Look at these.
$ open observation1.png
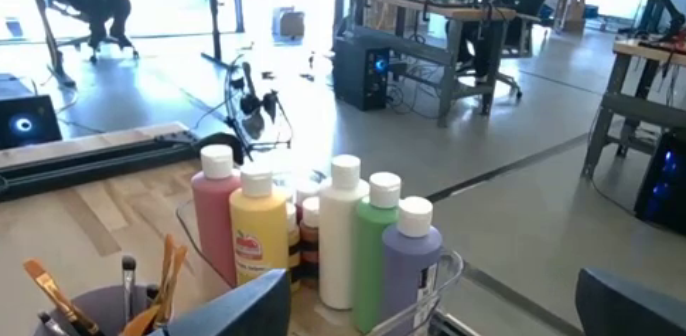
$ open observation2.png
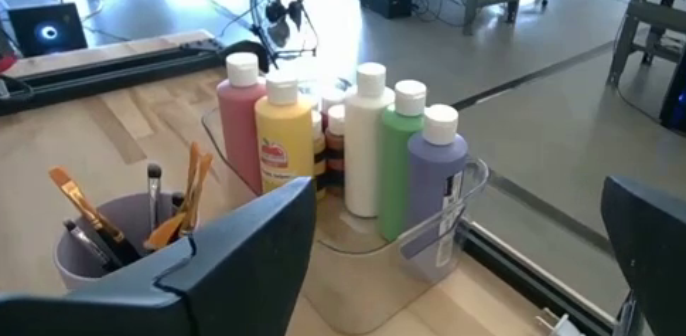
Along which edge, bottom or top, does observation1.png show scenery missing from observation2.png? top
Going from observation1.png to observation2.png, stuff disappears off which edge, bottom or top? top
